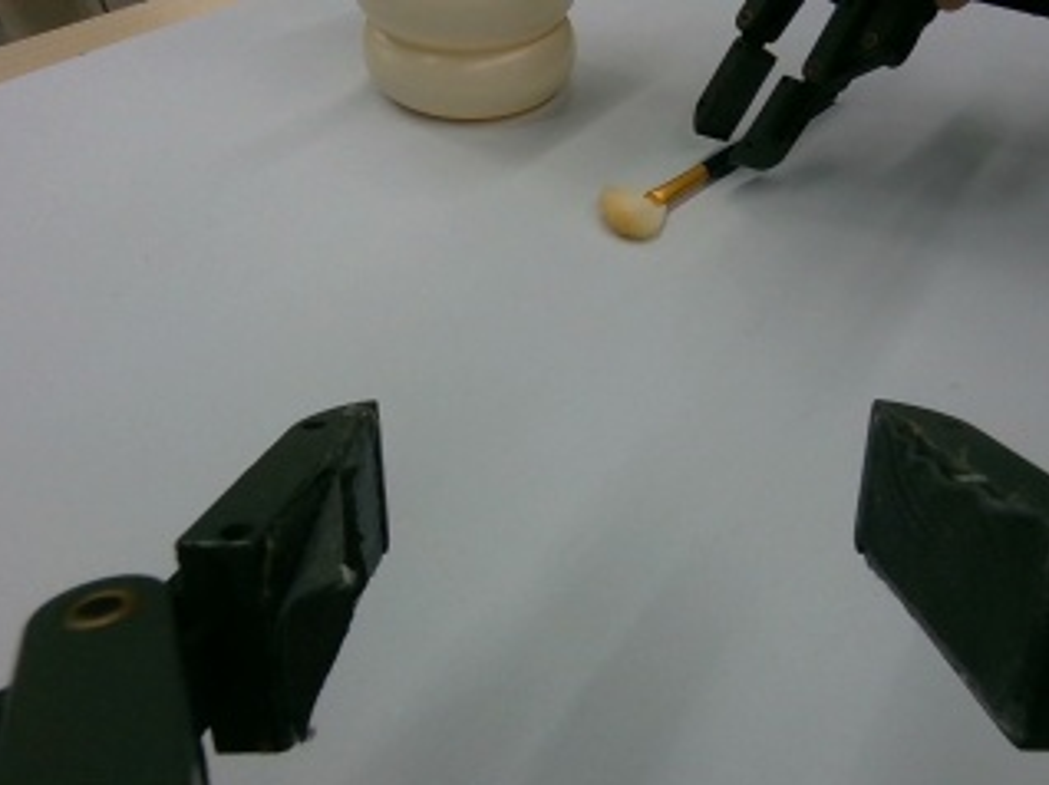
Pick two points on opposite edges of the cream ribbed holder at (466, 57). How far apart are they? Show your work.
True size ≈ 9.5 cm
Edge pixels: (367, 59), (572, 59)
Size in pixels = 572 − 367 = 205 px
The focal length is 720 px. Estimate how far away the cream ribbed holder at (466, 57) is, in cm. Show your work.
Depth = focal length × true size / size in pixels = 720 × 9.5 / 205 = 33.4 cm
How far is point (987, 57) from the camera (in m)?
0.422
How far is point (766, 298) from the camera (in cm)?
26.6
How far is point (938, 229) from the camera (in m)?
0.301
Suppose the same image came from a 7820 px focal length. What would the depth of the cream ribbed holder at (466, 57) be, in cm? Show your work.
Depth = focal length × true size / size in pixels = 7820 × 9.5 / 205 = 362.4 cm
